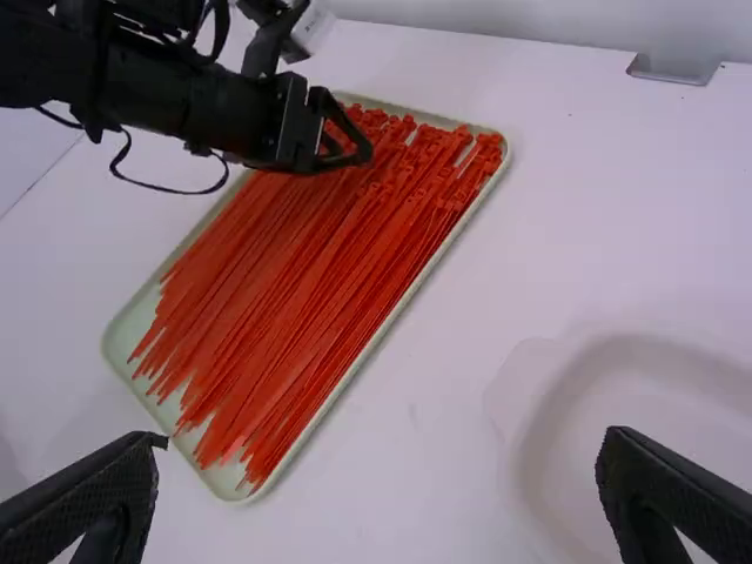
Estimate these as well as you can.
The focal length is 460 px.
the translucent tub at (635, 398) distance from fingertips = 239 millimetres.
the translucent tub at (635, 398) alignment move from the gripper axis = Right: 153 millimetres, then down: 107 millimetres.
